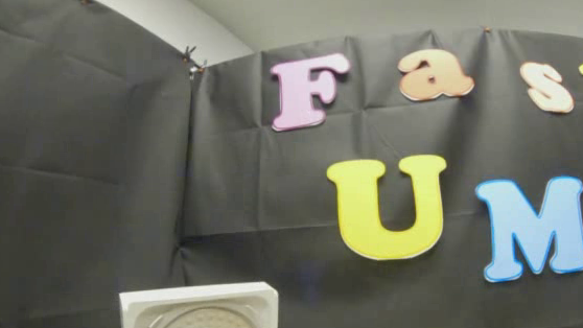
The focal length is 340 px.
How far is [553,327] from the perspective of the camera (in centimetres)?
61.7

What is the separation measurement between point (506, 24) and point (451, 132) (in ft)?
7.62

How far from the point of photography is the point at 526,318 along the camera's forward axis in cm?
66.4

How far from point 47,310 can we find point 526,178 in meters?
1.42

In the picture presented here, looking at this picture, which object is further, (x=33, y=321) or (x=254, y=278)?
(x=254, y=278)

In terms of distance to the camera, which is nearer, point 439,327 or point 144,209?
point 439,327

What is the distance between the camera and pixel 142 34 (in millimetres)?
1222

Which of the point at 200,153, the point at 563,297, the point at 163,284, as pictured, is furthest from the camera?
the point at 200,153

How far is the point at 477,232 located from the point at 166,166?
1071 mm

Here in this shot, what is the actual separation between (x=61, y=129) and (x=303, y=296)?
0.91 metres

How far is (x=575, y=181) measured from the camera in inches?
30.93

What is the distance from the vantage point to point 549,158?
85.6cm

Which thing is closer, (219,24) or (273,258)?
(273,258)

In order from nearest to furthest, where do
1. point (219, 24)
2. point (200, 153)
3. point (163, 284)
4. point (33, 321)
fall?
point (33, 321)
point (163, 284)
point (200, 153)
point (219, 24)

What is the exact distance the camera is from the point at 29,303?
1.862ft

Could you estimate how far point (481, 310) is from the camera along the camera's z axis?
0.72m

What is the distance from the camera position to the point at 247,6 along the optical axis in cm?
284.7

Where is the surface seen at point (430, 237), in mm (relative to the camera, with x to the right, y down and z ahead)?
(395, 220, 860)

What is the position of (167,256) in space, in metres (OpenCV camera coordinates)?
(-0.431, 0.344, 1.052)

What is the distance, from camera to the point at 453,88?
1.07m

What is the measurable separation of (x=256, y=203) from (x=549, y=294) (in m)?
0.97

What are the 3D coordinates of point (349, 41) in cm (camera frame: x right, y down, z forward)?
(23.3, -59.9, 131.3)

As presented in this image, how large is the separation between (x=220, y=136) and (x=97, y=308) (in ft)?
2.68
